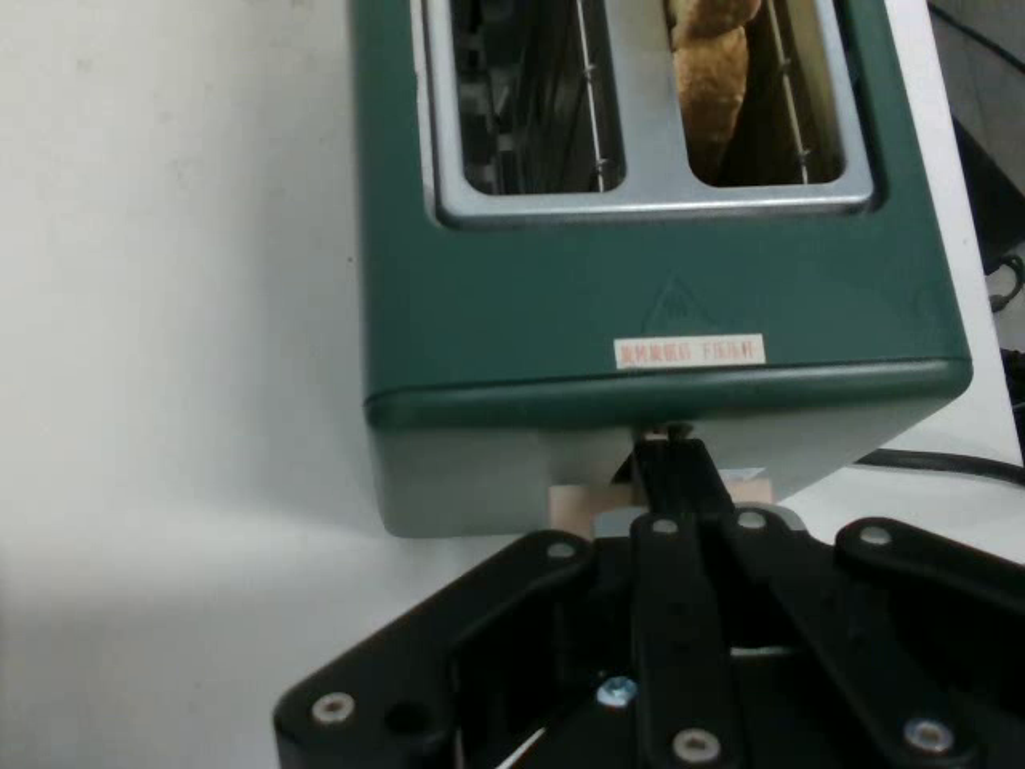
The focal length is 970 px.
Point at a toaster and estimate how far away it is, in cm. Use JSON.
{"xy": [578, 289], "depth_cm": 19.2}
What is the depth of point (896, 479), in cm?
34.9
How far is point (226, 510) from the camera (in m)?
0.323
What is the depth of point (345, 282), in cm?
35.4
